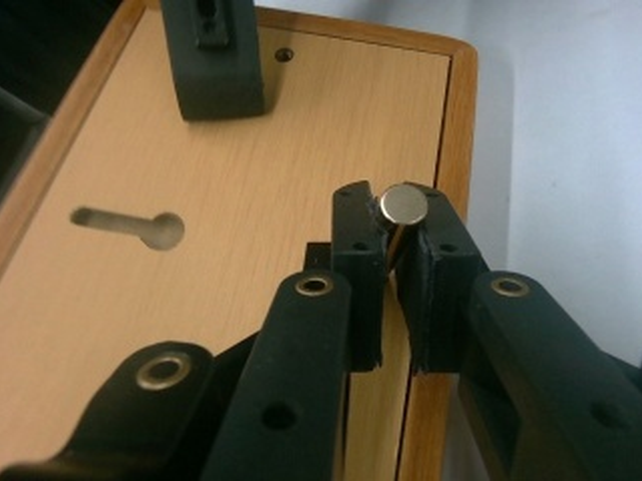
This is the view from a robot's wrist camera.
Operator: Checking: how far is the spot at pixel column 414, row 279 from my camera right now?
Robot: 8.2 centimeters.
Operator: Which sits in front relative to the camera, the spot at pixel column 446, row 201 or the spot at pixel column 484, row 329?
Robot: The spot at pixel column 484, row 329.
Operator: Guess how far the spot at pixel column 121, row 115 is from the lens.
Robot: 13.4 centimeters.
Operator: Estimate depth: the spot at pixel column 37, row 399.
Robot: 10.0 centimeters.
